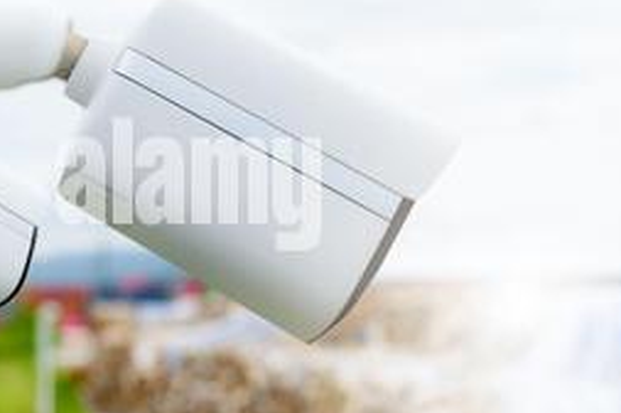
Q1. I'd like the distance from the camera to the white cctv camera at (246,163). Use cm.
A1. about 97 cm

